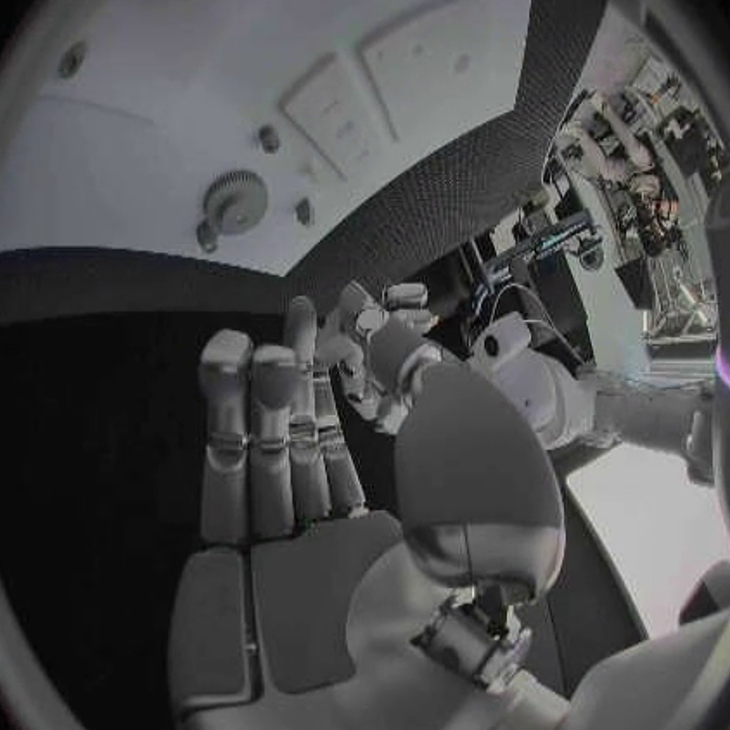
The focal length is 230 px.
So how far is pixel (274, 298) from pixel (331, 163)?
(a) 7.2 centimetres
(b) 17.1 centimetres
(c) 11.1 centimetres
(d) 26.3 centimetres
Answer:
d
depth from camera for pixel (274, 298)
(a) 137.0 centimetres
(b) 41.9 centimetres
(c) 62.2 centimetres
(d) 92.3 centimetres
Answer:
b
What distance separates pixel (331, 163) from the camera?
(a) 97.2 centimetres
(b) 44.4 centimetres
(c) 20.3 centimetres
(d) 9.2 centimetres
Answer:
c
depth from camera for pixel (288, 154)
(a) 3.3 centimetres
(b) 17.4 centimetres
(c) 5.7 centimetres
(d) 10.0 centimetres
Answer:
b
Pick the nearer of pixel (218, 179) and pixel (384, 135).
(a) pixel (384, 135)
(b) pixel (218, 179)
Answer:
b
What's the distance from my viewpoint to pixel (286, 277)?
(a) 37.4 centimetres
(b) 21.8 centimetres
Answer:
a
